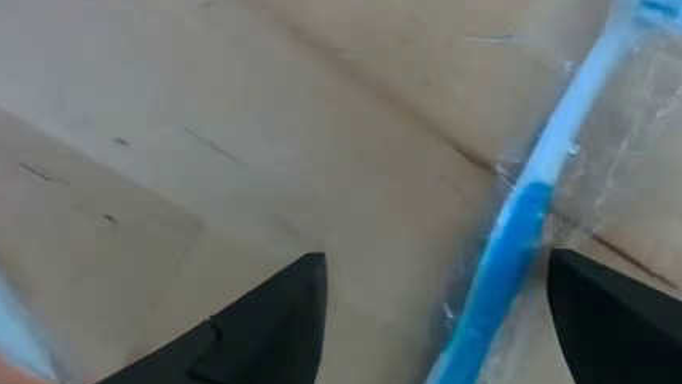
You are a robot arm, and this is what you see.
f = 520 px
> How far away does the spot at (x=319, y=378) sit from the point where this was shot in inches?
That's 4 in.
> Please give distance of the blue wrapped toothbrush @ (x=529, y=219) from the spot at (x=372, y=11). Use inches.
roughly 2 in
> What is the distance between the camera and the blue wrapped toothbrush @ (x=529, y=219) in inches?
The camera is 4 in from the blue wrapped toothbrush @ (x=529, y=219).
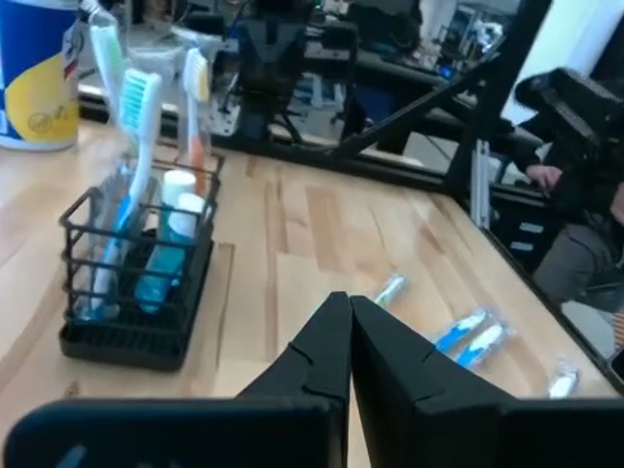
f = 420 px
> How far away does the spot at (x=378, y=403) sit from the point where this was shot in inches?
That's 3 in.
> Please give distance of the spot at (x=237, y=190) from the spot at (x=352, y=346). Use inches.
roughly 20 in
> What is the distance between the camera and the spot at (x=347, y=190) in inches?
The camera is 27 in from the spot at (x=347, y=190).
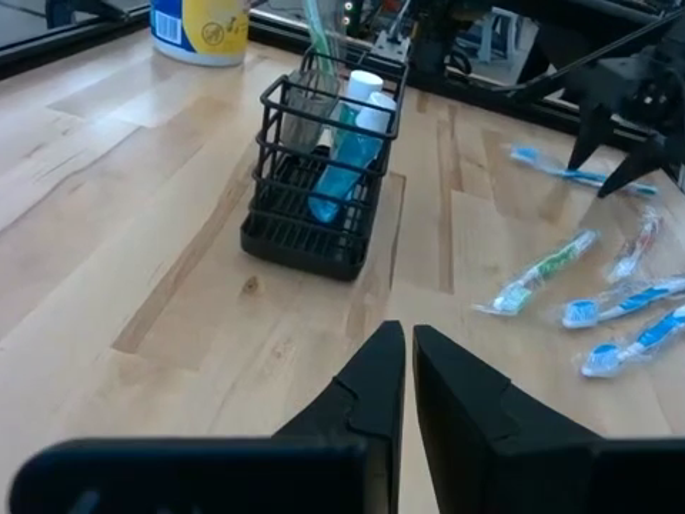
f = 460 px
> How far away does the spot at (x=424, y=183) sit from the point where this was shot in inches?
That's 17 in.
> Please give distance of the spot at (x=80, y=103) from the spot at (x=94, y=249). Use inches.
roughly 9 in
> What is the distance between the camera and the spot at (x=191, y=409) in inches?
The camera is 8 in from the spot at (x=191, y=409).
